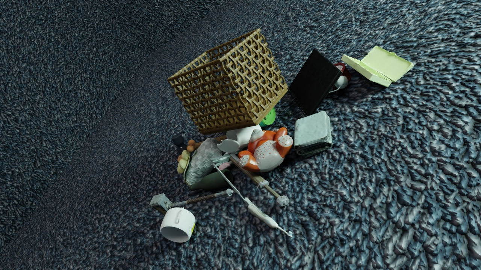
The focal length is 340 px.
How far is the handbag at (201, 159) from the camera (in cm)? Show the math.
Edges: (216, 140), (187, 184)
Physical size across the view ≈ 18.4 cm
Size in pixels = √((216 - 187)² + (184 - 140)²) = 53 px
Depth = focal length × physical size / size in pixels = 340 × 18.4 / 53 = 118.0 cm
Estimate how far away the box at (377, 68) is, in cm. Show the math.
Edges: (344, 54), (395, 82)
Physical size across the view ≈ 16.4 cm
Size in pixels = √((395 - 344)² + (82 - 54)²) = 58 px
Depth = focal length × physical size / size in pixels = 340 × 16.4 / 58 = 96.1 cm
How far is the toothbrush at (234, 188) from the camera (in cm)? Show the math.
Edges: (213, 164), (250, 204)
Physical size across the view ≈ 14.3 cm
Size in pixels = √((250 - 213)² + (204 - 164)²) = 54 px
Depth = focal length × physical size / size in pixels = 340 × 14.3 / 54 = 90.0 cm
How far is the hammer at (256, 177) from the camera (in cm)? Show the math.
Edges: (230, 155), (287, 205)
Physical size across the view ≈ 21.7 cm
Size in pixels = √((287 - 230)² + (205 - 155)²) = 76 px
Depth = focal length × physical size / size in pixels = 340 × 21.7 / 76 = 97.1 cm
